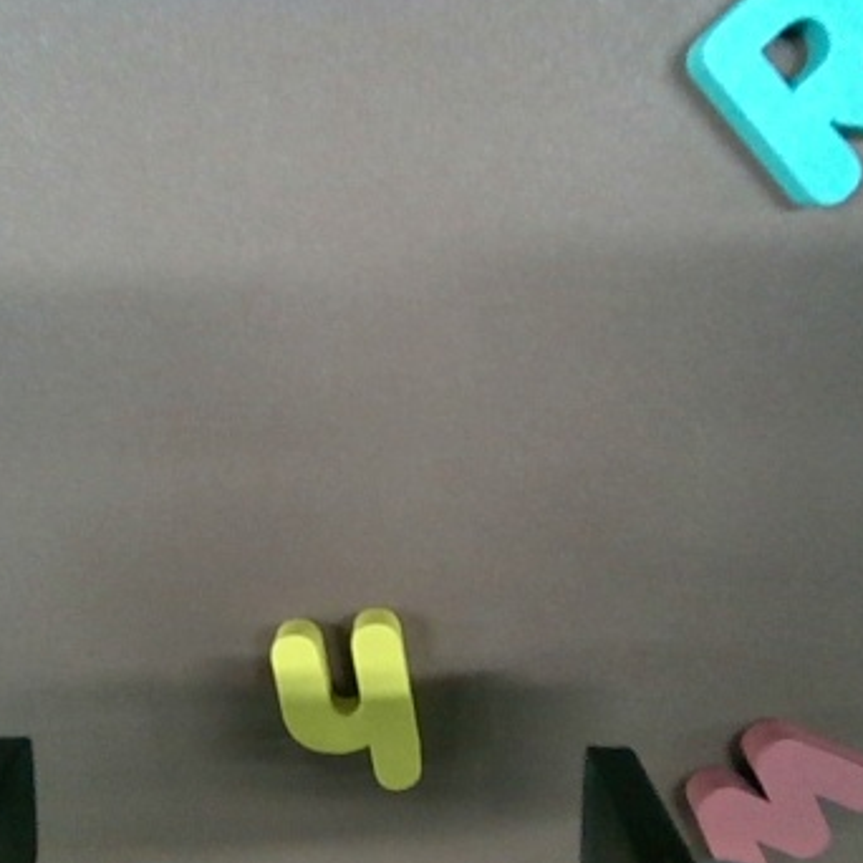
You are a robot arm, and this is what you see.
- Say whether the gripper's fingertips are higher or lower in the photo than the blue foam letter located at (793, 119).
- Lower.
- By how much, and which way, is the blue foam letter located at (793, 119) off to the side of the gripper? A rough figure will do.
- Right: 8 cm.
